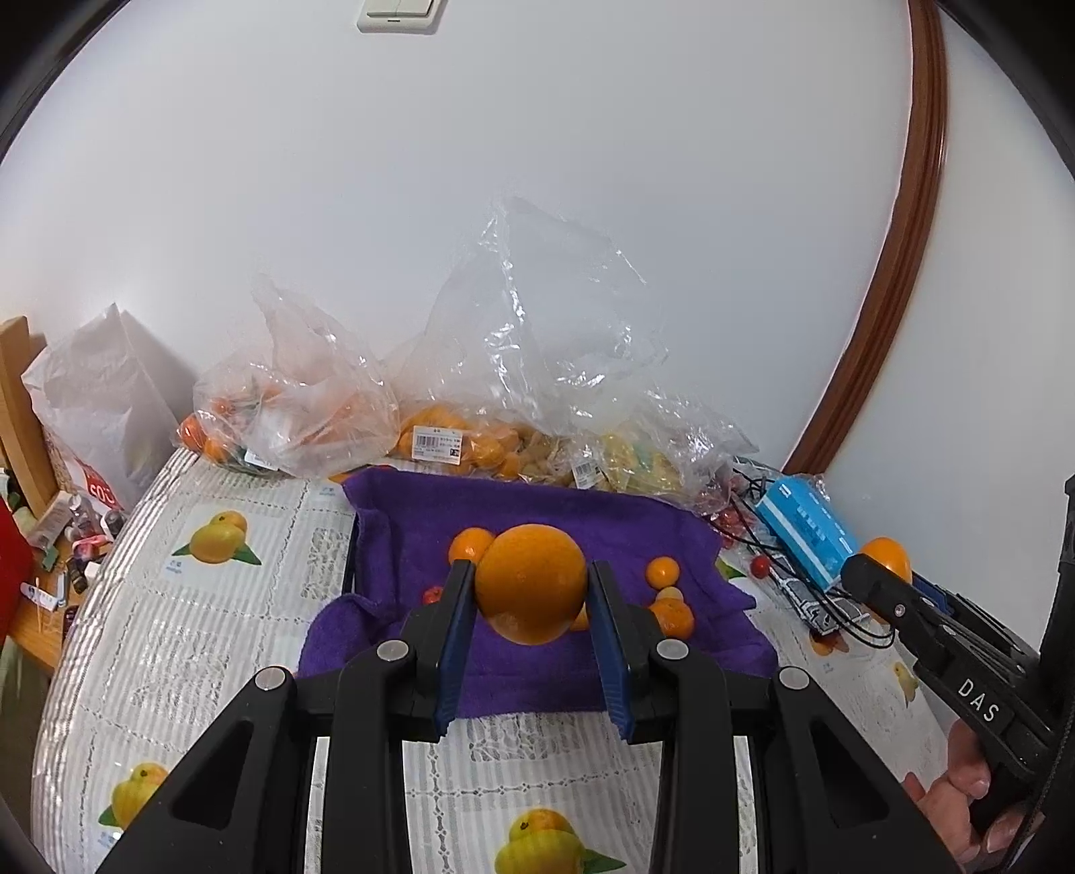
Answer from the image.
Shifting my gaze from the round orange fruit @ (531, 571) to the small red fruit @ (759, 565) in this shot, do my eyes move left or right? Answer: right
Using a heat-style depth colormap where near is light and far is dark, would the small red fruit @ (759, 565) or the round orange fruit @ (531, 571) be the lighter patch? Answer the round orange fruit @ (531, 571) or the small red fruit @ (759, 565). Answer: the round orange fruit
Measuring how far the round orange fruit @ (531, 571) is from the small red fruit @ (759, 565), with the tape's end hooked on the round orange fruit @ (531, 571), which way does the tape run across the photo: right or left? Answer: right
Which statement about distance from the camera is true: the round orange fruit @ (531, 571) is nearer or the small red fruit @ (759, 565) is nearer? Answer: the round orange fruit is nearer
